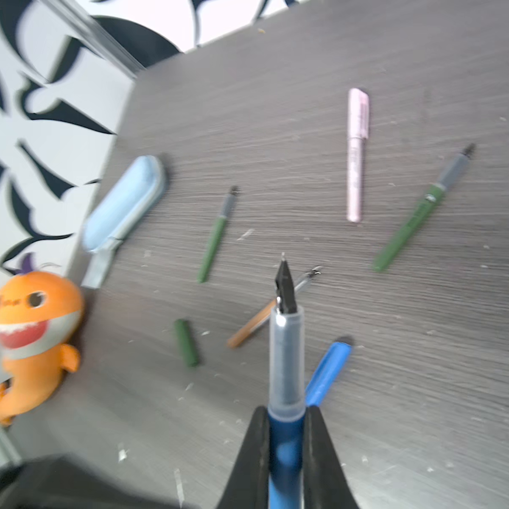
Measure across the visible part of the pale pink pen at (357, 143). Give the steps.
True size ≈ 13.8 cm
Edge pixels: (356, 222), (359, 89)
Apparent size = sqrt((359 - 356)^2 + (222 - 89)^2) = 133 px
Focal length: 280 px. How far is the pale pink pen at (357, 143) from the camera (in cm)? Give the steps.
Depth = focal length * true size / apparent size = 280 * 13.8 / 133 = 29.1 cm
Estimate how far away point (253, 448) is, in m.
0.074
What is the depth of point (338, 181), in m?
0.296
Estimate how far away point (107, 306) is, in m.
0.459
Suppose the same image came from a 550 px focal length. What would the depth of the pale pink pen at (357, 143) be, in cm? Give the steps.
Depth = focal length * true size / apparent size = 550 * 13.8 / 133 = 57.1 cm
